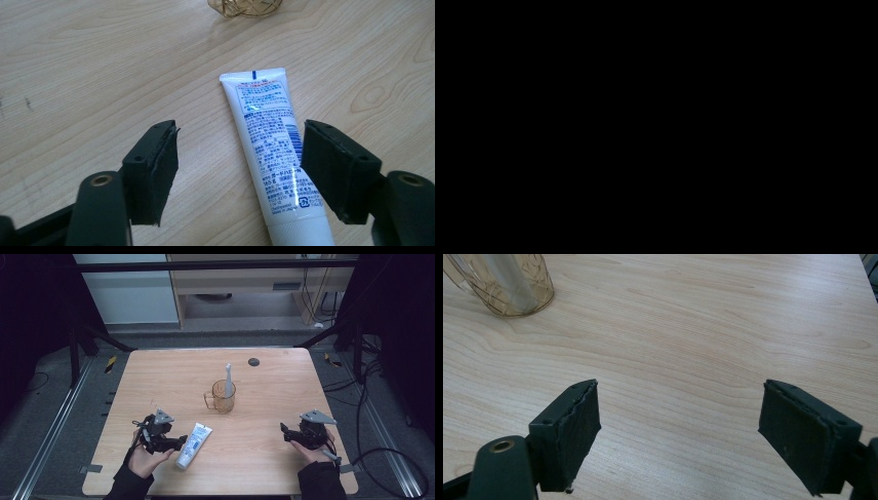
- Which has the larger depth value, the tube at (269, 154) or the surface at (119, 14)? Return JSON.
- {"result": "surface at (119, 14)"}
- Which has the larger depth value, the surface at (422, 136) or the surface at (67, 40)? Return JSON.
- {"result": "surface at (67, 40)"}
- Which has the larger depth value, the surface at (135, 218) or the surface at (64, 69)? Return JSON.
- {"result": "surface at (64, 69)"}
- Say how far the tube at (269, 154) is from the surface at (64, 69). Report lengths in centimetres. Return JSON.
- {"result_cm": 20.5}
- From the camera's point of view, is the surface at (67, 64) more than 50 cm away? Return JSON.
- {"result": false}
- The surface at (321, 93) — depth? Report lengths in centimetres. Return JSON.
- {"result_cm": 20.9}
- how far away is the surface at (422, 136) from the surface at (67, 40)
Report lengths in centimetres. Return JSON.
- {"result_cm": 34.9}
- how far is the surface at (119, 14) from the surface at (321, 93) in real life
Report lengths in centimetres. Return JSON.
- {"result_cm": 22.5}
